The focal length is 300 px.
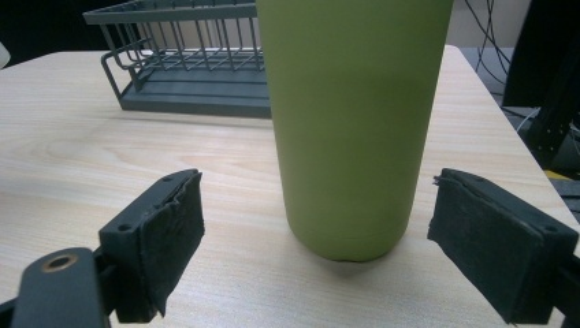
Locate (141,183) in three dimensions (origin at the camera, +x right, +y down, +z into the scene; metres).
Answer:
(-0.115, 0.016, 0.231)

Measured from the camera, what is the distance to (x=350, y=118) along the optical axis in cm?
11.1

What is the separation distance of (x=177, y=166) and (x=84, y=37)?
1550mm

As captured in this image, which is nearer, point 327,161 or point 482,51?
point 327,161

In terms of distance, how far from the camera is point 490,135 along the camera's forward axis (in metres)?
0.244

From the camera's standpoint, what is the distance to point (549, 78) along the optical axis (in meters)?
1.147

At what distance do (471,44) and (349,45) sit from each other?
5.621 feet

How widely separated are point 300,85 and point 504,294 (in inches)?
3.40

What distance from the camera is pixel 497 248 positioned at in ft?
0.239

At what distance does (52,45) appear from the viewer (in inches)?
50.31

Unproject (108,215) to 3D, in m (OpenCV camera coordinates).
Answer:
(-0.126, 0.036, 0.205)

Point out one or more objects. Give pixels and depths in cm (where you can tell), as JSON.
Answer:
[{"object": "basket", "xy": [183, 62]}, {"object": "bottle", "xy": [348, 123], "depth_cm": 11.2}]

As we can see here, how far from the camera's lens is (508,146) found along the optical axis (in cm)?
23.1

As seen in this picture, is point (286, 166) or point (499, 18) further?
point (499, 18)

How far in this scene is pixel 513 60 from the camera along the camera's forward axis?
1.169m

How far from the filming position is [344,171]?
12.5 centimetres

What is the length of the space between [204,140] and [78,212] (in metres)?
0.113

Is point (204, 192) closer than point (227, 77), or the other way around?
point (204, 192)
